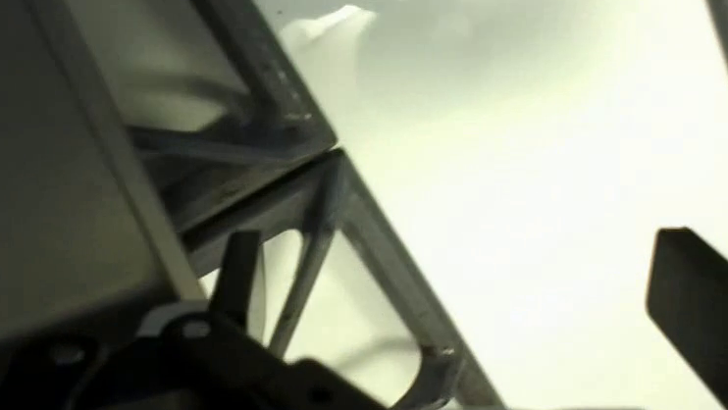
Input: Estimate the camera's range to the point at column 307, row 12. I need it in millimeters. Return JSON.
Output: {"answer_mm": 253}
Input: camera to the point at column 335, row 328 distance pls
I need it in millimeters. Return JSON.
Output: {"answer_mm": 329}
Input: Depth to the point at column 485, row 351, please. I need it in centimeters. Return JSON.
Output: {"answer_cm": 33.8}
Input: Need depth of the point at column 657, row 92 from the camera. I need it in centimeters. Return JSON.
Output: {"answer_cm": 28.5}
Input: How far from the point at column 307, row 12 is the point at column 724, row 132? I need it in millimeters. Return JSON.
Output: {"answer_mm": 176}
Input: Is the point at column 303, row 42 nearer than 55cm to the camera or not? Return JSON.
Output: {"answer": true}
